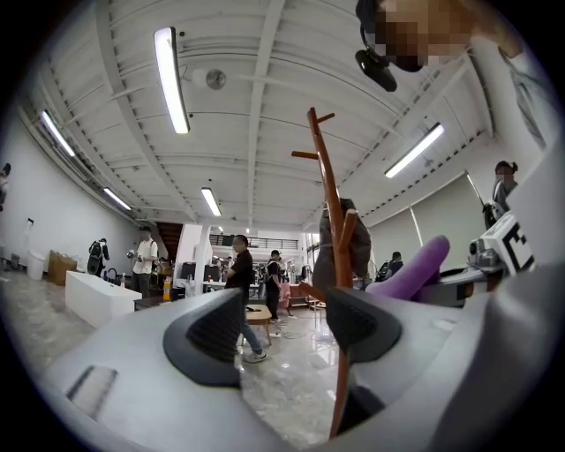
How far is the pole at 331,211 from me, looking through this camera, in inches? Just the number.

11

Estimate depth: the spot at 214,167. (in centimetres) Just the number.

211

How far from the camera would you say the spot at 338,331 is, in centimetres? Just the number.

9

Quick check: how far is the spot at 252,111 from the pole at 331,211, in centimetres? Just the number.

158

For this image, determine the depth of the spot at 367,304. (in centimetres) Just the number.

7

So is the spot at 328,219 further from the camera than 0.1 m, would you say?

yes

